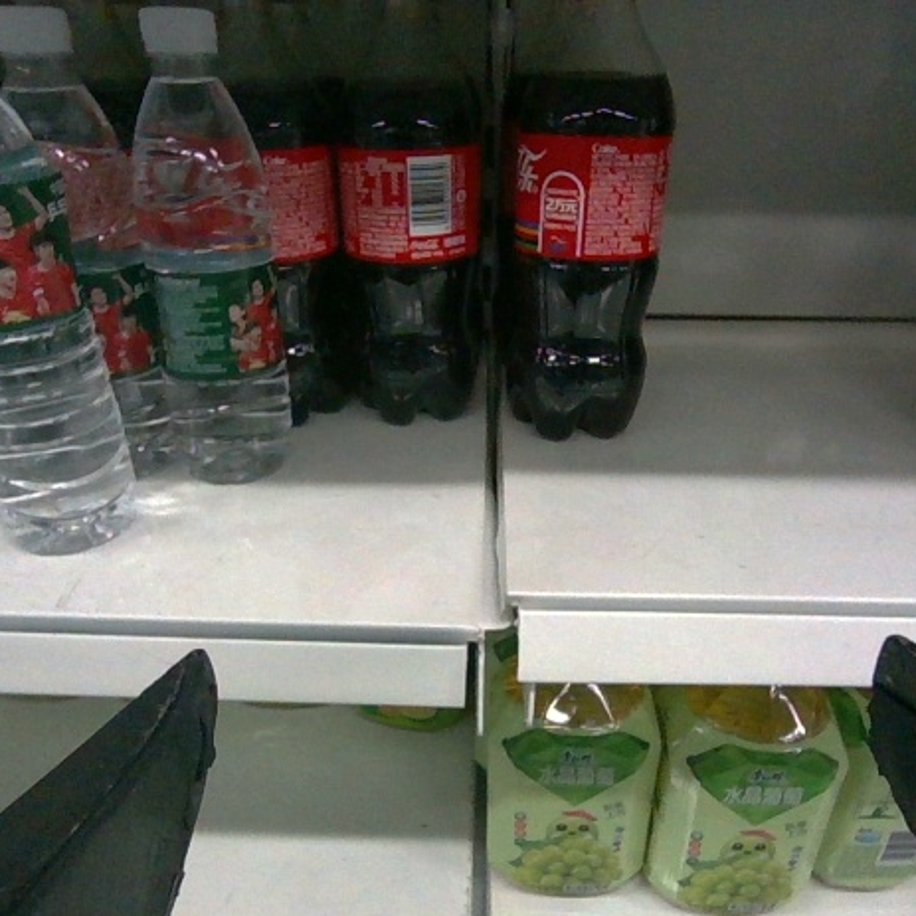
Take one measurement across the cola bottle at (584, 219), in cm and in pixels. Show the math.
True span ≈ 7.3 cm
Opposite edges: (515, 218), (659, 222)
Apparent span = √((659 − 515)² + (222 − 218)²) = 144 px
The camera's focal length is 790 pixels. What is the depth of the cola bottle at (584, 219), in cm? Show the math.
Depth = focal length × true span ÷ apparent span = 790 × 7.3 ÷ 144 = 40.0 cm
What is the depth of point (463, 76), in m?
0.422
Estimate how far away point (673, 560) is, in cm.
35.0
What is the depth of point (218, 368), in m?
0.391
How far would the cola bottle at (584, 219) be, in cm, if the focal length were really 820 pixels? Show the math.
Depth = focal length × true span ÷ apparent span = 820 × 7.3 ÷ 144 = 41.6 cm
